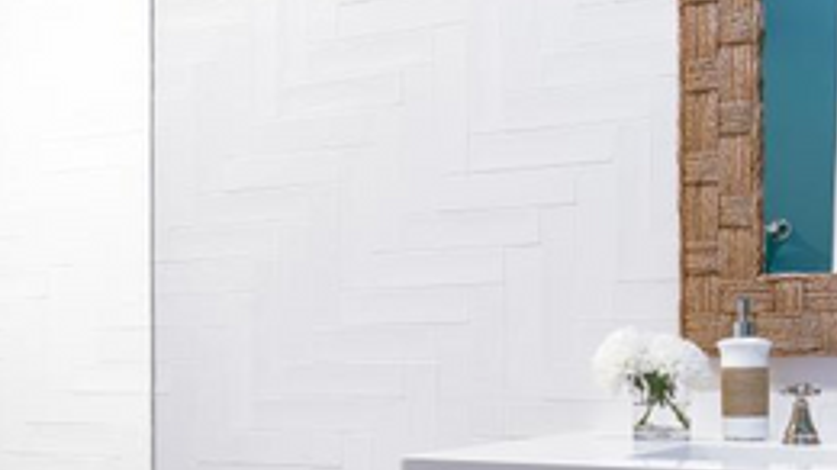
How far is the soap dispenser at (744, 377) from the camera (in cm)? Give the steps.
Opposite edges: (744, 295), (744, 441)
True size ~ 20.2 cm
Size in pixels = 441 - 295 = 146 px
Focal length ~ 1260 px
Depth = focal length * true size / size in pixels = 1260 * 20.2 / 146 = 174.3 cm
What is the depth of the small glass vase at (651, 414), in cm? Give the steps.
Opposite edges: (631, 427), (691, 427)
True size ~ 8.6 cm
Size in pixels = 691 - 631 = 60 px
Depth = focal length * true size / size in pixels = 1260 * 8.6 / 60 = 180.6 cm
